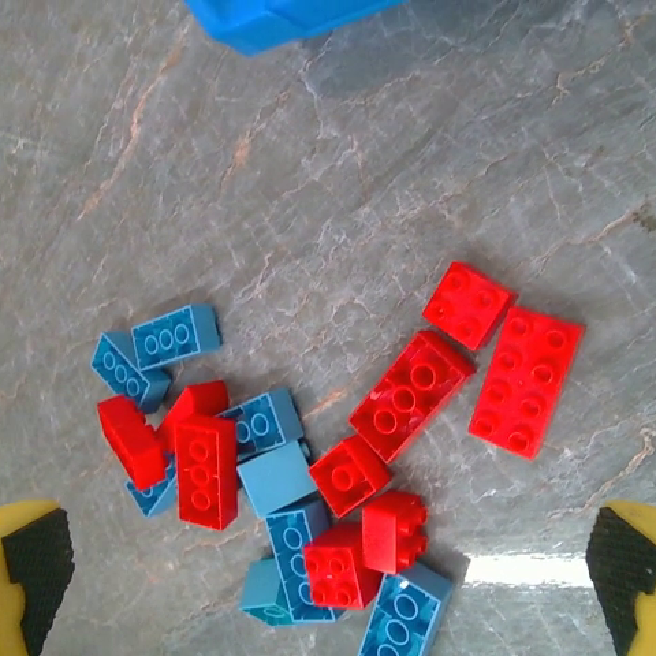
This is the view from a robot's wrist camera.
Loading items starting from the right side of the image, is the blue brick at <413, 597> loaded before or after the red lego at <535, 351>? -> After
If this image were a map with north pointing up, which of the red lego at <535, 351> or the blue brick at <413, 597> would lie further north? -> The red lego
If a person described the red lego at <535, 351> as being to the left of the blue brick at <413, 597> here, did they get it right? -> No
